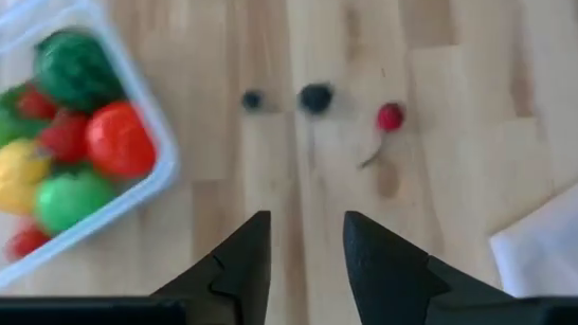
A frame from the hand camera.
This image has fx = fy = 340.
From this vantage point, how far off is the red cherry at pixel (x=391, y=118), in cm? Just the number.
26.0
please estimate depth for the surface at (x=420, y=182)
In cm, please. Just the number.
25.7
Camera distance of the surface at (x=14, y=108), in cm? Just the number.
24.5
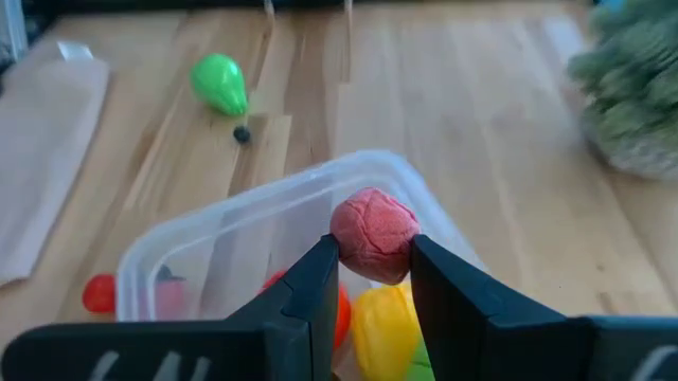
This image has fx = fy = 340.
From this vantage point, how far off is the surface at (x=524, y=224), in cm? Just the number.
25.8
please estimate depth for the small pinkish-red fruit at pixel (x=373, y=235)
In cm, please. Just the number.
10.3
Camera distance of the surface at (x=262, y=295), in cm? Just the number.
6.7
